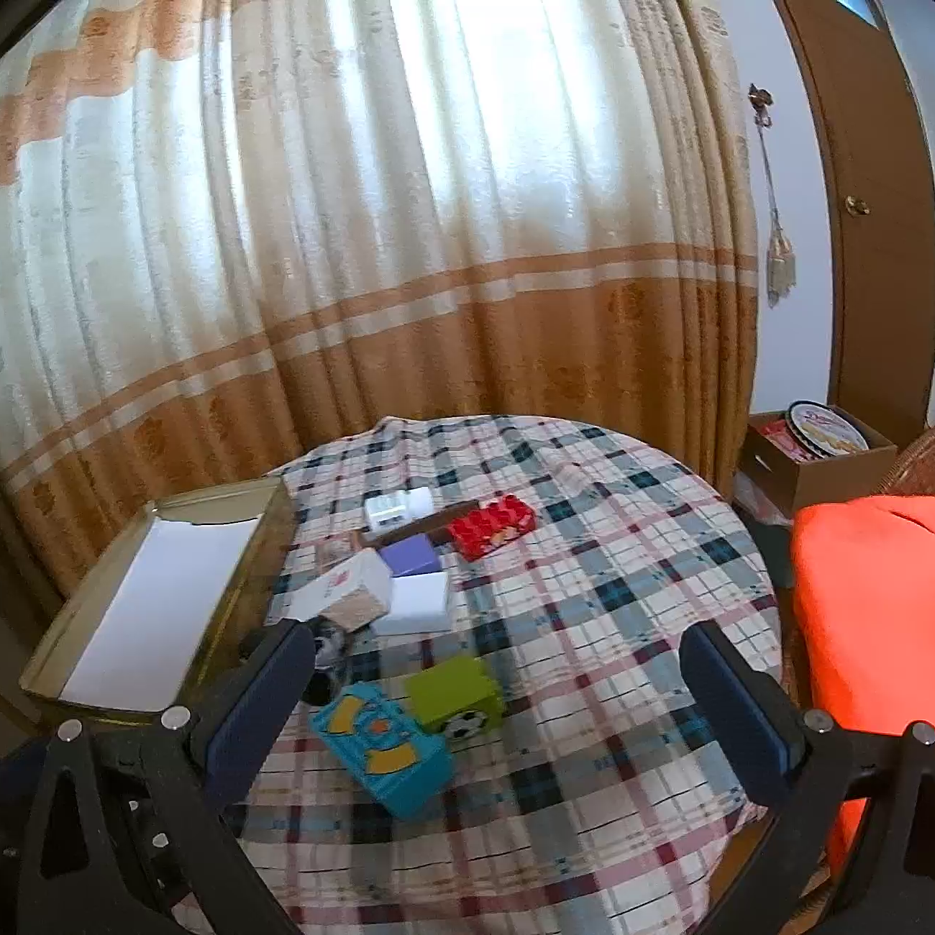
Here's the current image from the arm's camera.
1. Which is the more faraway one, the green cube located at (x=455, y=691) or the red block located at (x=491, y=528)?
the red block
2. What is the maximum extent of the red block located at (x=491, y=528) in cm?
6.6 cm
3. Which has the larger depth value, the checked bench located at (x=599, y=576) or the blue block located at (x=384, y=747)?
the checked bench
